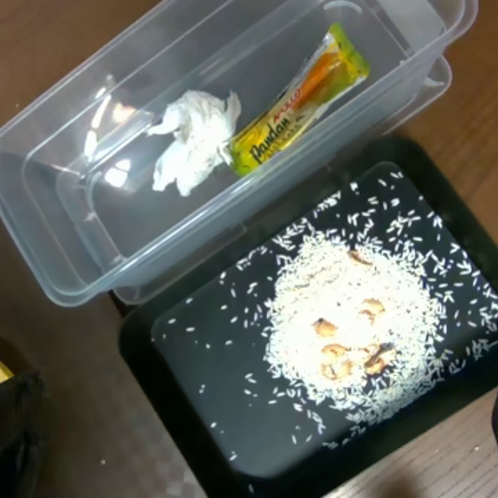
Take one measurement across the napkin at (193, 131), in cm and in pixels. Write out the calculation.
Physical size: about 8.0 cm
Edges: (191, 192), (195, 91)
Apparent size = sqrt((195 - 191)^2 + (192 - 91)^2) = 101 px
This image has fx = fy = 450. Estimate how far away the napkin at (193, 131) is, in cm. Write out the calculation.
Depth = focal length * physical size / apparent size = 450 * 8.0 / 101 = 35.6 cm
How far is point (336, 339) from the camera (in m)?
0.353
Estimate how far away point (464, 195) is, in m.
0.346
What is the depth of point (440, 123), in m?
0.353
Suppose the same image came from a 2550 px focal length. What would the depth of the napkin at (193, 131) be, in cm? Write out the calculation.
Depth = focal length * physical size / apparent size = 2550 * 8.0 / 101 = 202.0 cm
